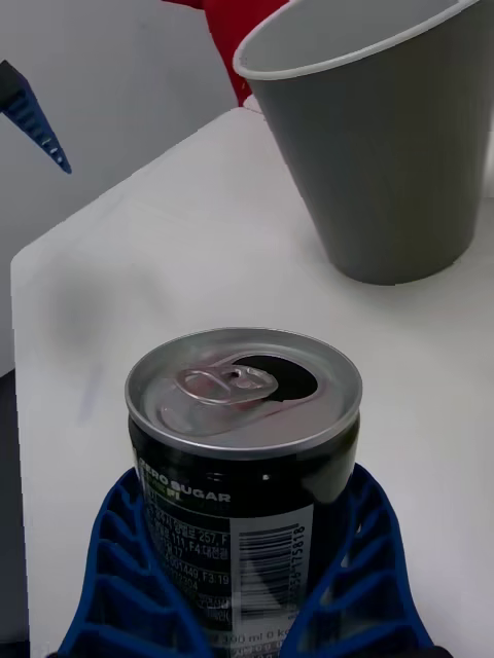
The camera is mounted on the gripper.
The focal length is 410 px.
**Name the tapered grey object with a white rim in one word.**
Bin

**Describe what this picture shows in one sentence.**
A blue gripper holds an opened black drink can over a white surface, with a grey bin standing nearby.

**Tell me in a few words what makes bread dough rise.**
Gas produced by yeast

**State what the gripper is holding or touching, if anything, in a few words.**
An opened black drink can

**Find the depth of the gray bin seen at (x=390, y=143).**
28.4 centimetres

